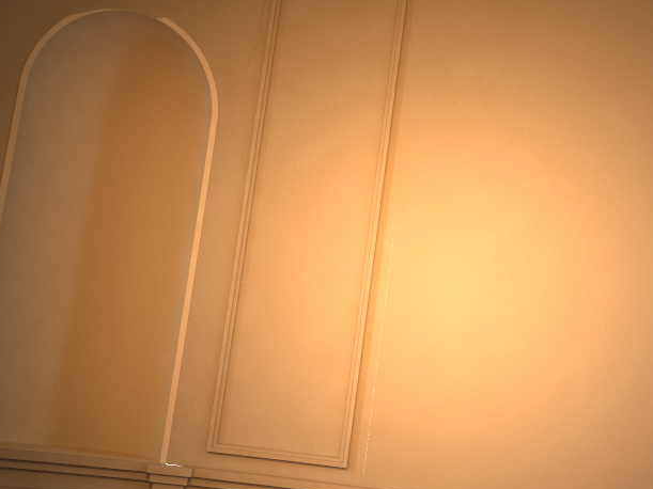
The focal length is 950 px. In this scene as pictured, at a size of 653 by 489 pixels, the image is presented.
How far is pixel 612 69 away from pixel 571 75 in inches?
8.2

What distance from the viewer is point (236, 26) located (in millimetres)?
5135

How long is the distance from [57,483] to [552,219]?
2.72 metres

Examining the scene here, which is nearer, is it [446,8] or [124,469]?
[124,469]

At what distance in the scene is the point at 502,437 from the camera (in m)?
4.44

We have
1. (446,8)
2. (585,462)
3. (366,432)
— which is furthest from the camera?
(446,8)

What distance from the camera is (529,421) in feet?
14.4

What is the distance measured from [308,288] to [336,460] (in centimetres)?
88

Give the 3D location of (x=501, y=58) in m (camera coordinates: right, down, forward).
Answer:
(0.90, -0.96, 4.85)

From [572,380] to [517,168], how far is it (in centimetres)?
110

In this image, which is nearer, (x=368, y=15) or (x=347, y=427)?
(x=347, y=427)

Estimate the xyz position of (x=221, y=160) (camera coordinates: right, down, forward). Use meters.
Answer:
(-0.53, -0.43, 5.02)

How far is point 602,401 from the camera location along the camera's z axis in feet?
13.9

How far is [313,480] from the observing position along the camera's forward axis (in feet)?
15.4

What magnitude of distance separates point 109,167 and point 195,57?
0.79 meters

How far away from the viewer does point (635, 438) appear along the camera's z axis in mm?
4119

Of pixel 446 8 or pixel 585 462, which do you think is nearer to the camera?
pixel 585 462

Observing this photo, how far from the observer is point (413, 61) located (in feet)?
16.4

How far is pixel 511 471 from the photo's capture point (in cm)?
439

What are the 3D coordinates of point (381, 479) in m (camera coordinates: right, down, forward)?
(0.27, 1.16, 4.62)

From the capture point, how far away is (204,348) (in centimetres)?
486

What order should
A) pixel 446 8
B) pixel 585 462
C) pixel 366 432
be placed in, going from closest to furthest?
1. pixel 585 462
2. pixel 366 432
3. pixel 446 8

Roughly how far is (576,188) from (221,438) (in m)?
2.15
